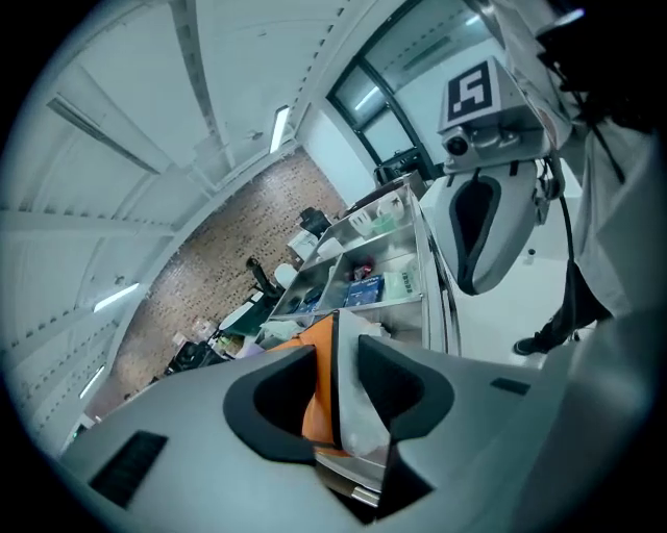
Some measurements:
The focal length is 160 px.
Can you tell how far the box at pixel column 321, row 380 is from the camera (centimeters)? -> 8.6
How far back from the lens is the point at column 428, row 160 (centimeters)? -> 201.2
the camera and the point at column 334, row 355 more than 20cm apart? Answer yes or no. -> No
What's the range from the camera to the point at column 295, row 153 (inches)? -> 130.2
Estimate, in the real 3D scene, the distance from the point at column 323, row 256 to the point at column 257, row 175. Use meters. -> 3.548
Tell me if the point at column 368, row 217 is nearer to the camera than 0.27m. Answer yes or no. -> No
